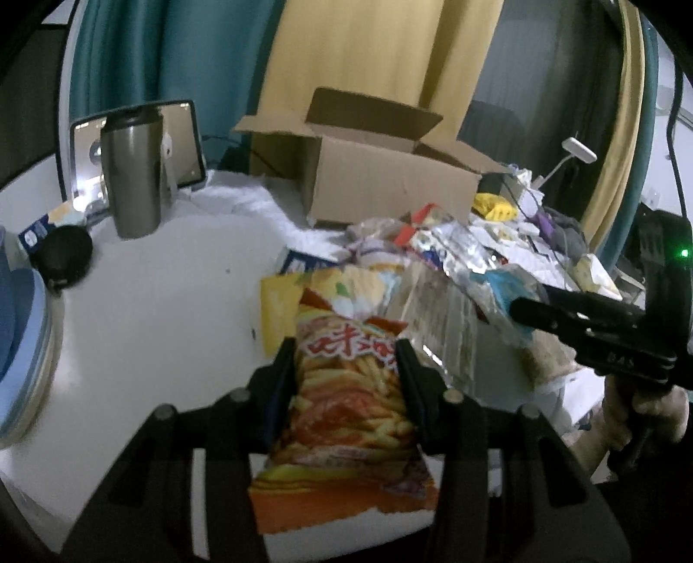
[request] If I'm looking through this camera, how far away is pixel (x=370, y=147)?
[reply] approximately 0.309 metres
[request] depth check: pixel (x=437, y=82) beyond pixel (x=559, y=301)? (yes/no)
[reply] yes
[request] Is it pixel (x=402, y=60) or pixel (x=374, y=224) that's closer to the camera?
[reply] pixel (x=374, y=224)
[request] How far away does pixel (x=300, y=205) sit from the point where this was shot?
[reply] approximately 0.422 metres
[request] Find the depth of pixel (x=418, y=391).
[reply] approximately 0.081 metres
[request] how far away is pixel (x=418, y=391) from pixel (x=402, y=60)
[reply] approximately 0.590 metres
